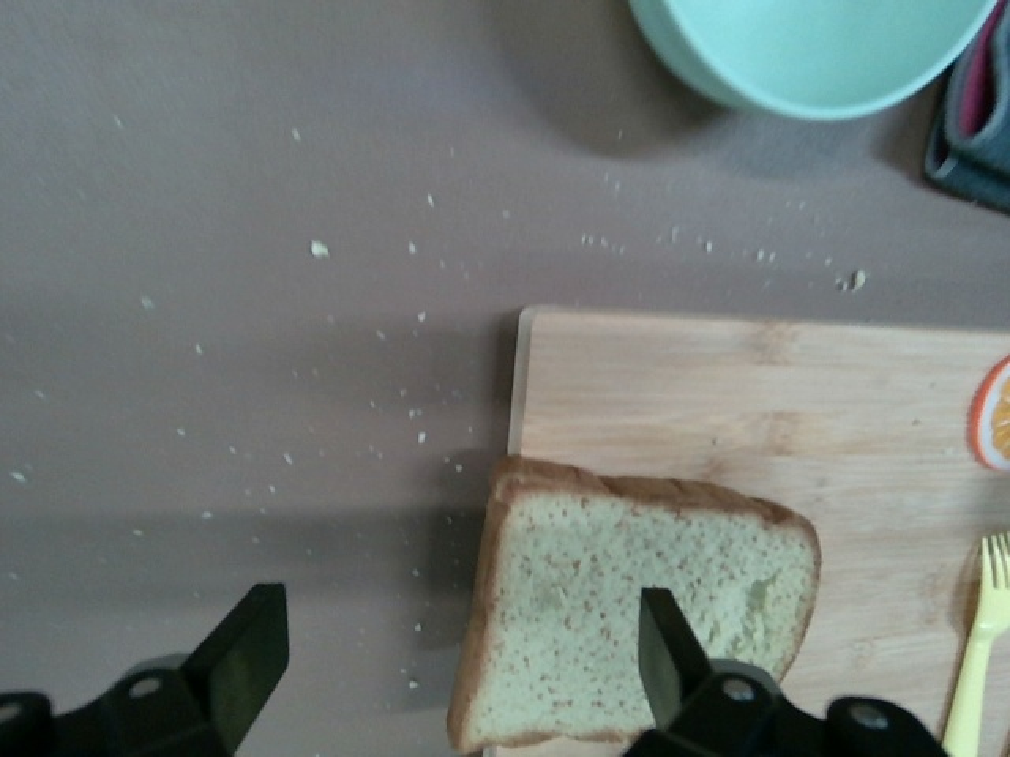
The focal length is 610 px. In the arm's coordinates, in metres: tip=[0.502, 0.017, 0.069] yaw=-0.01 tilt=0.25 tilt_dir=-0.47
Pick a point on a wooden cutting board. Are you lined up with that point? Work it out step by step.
Wooden cutting board: at (832, 421)
Where the gripper would land: (435, 495)
Offset right in the image ≈ 0.163 m
Offset up in the image ≈ 0.021 m
Image right, in the arm's axes = (cos(yaw), sin(yaw)) = (cos(-0.01), sin(-0.01)) = (1.000, -0.010)
Image up, in the arm's axes = (-sin(yaw), cos(yaw)) = (0.010, 1.000)
Move = offset right · image right + offset up · image up = 0.163 · (1.000, -0.010) + 0.021 · (0.010, 1.000) = (0.163, 0.019) m
New position = tip + move = (0.502, 0.017) + (0.163, 0.019) = (0.665, 0.036) m
Distance to move = √(0.163² + 0.019²) = 0.164 m
Lined up (within 0.02 m)? 0.164 ≥ 0.02, so no
